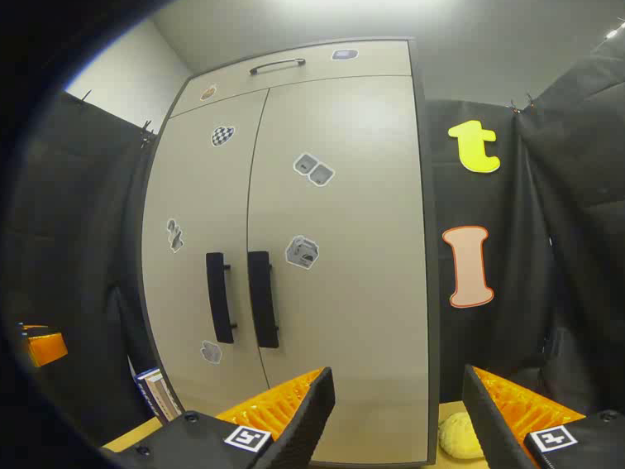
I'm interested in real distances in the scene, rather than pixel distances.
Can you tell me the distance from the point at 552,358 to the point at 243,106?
3.788ft

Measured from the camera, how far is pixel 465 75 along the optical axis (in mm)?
822

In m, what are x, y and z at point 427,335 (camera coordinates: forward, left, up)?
(0.299, -0.143, -0.150)

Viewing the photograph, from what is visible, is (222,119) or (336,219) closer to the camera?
(336,219)

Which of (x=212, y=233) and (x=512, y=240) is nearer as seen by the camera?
(x=212, y=233)

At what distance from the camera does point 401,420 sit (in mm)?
295

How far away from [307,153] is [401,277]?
23.4 centimetres

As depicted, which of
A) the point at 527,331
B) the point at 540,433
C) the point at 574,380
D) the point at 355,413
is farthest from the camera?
the point at 527,331

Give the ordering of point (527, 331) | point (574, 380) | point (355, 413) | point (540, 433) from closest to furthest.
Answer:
point (540, 433), point (355, 413), point (574, 380), point (527, 331)

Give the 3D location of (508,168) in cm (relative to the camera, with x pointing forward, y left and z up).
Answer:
(72.8, -66.2, 29.4)

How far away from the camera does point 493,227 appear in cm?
73.8

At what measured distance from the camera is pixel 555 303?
0.572m

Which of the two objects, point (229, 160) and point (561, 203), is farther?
point (561, 203)

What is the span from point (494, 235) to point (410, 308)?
65.1 cm

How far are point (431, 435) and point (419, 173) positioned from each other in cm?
46.5

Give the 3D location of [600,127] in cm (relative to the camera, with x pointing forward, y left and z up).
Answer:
(32.5, -68.4, 36.8)

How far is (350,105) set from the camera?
36.2 centimetres

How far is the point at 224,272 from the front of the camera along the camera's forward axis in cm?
36.2

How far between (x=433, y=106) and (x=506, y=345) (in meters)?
1.063

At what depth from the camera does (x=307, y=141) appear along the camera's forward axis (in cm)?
37.1

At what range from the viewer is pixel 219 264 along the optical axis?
0.359 m

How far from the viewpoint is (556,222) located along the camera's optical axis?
0.567 metres

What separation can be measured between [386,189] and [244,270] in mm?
233
